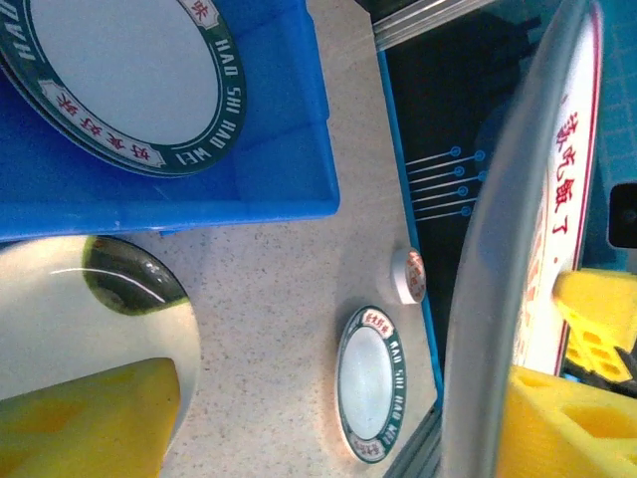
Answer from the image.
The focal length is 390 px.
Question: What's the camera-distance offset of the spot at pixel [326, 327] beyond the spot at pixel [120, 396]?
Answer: 364 mm

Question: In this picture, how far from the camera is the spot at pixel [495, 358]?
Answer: 64 mm

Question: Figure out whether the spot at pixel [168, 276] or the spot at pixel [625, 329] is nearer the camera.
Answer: The spot at pixel [625, 329]

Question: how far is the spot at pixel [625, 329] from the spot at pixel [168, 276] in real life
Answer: 253 mm

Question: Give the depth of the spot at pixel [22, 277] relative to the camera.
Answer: 201 mm

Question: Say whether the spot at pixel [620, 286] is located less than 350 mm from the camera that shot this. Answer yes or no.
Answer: Yes

